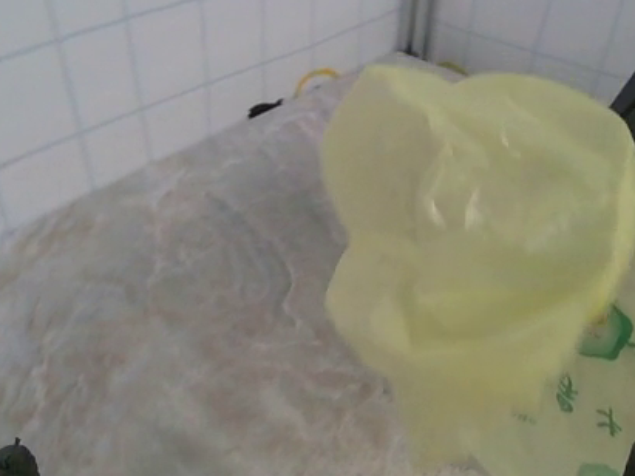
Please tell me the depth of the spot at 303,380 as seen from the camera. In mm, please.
357 millimeters.
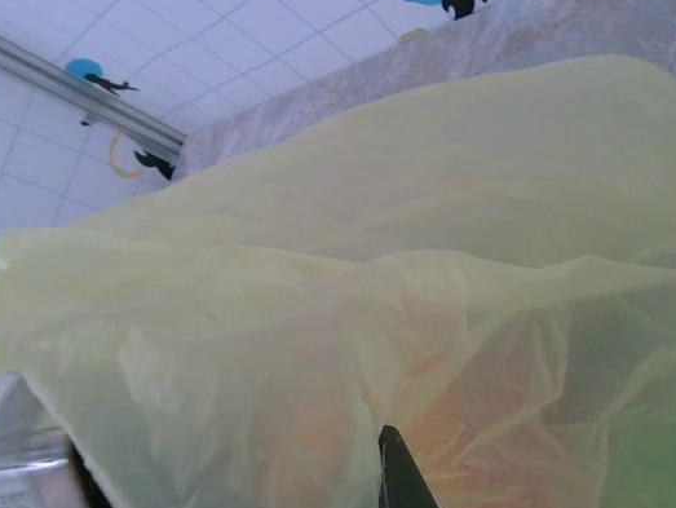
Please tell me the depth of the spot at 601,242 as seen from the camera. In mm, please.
224 millimeters.
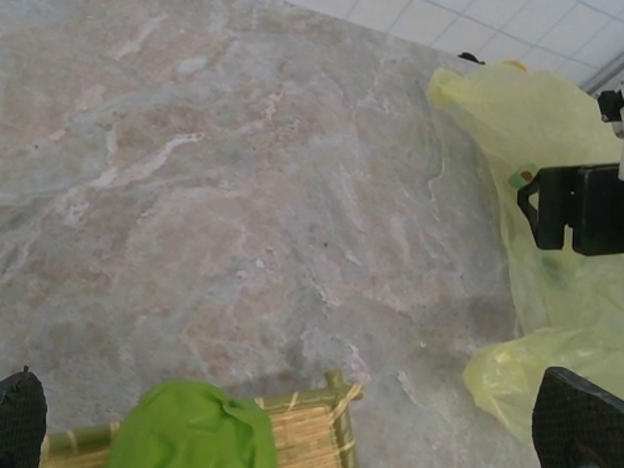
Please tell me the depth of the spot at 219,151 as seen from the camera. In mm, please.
356 millimeters.
